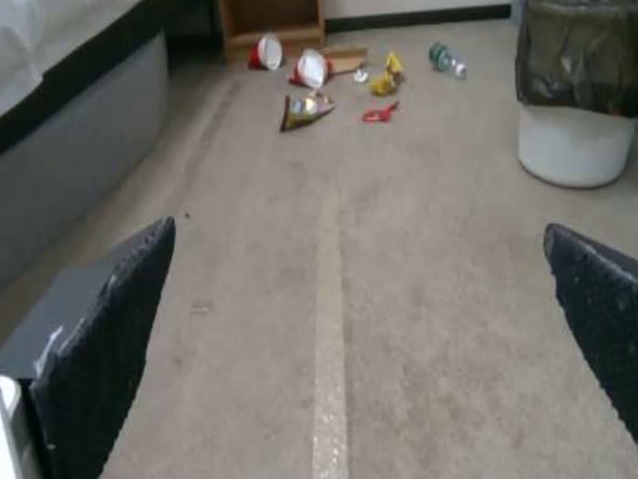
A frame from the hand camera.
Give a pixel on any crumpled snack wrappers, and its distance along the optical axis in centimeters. (307, 109), 125 cm
